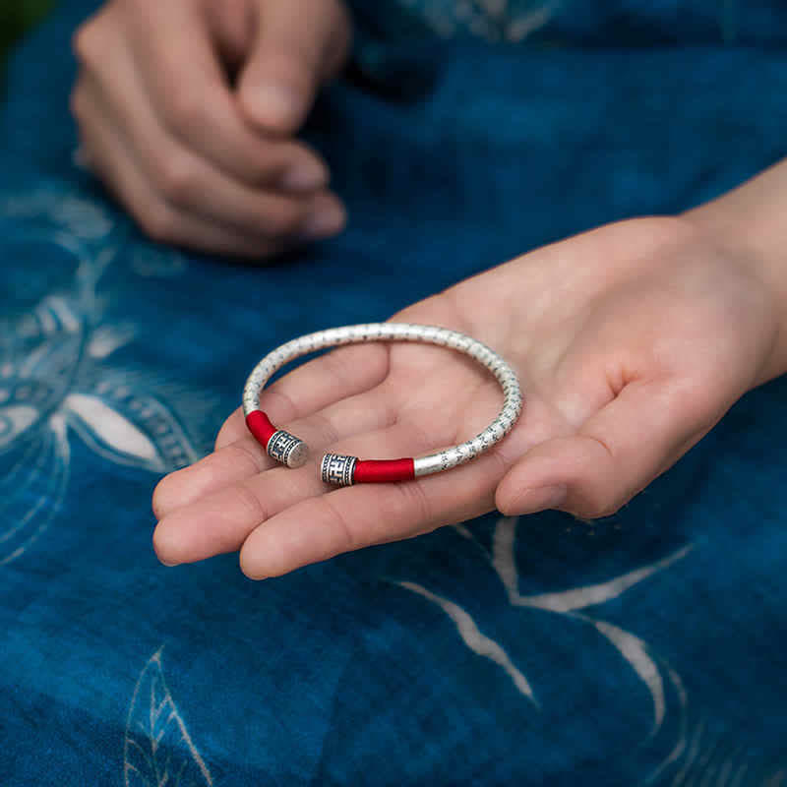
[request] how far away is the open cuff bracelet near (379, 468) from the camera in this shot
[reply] 10.2 in
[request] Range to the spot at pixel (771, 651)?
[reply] 10.5 in
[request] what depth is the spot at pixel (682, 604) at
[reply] 10.7 in
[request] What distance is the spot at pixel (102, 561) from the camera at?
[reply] 11.0 in
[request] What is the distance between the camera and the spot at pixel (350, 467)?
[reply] 10.3 in
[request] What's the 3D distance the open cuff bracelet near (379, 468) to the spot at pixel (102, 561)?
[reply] 2.8 in
